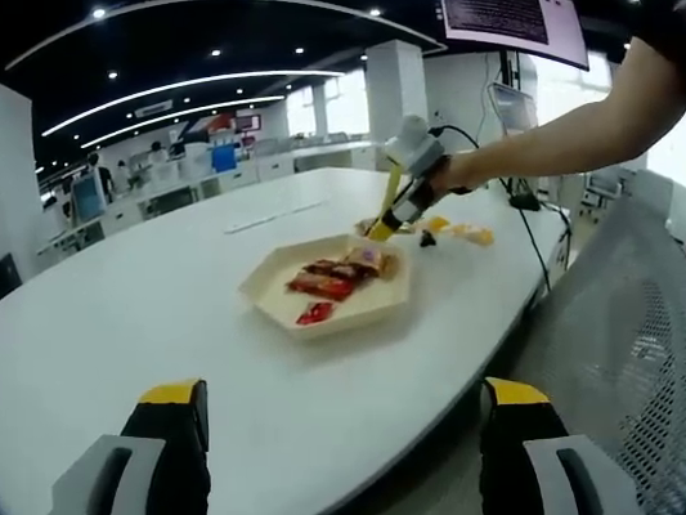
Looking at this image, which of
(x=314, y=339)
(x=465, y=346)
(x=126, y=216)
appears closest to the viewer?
(x=465, y=346)

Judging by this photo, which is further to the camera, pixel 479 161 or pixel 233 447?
pixel 479 161

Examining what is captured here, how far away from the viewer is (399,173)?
38.7 cm

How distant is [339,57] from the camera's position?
413.6 cm

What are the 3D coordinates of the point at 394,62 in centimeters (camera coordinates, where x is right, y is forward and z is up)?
(80.3, 341.4, 306.5)

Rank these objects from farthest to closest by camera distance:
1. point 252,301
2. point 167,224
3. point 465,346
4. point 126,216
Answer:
point 126,216, point 167,224, point 252,301, point 465,346

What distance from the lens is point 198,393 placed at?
3.45 inches

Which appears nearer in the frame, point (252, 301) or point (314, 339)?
point (314, 339)

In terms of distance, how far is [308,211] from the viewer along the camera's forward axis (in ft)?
2.244

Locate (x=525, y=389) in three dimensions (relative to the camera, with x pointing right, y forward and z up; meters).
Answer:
(0.075, 0.083, -0.053)

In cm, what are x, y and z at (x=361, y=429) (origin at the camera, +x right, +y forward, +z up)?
(1.4, 17.4, -12.8)

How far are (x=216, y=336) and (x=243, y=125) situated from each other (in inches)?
214.48

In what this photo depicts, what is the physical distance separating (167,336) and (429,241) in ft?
1.382

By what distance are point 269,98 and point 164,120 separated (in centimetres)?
263.6

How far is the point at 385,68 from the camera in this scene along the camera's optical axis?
3.585 m

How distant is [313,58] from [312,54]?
183 mm

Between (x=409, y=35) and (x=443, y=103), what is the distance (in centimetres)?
141.8

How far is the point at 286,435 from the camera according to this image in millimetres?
171

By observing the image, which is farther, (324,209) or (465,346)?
(324,209)

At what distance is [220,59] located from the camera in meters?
3.376

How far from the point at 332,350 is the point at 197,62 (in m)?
5.060

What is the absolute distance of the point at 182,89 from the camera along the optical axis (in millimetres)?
4119

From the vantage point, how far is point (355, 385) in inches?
8.40
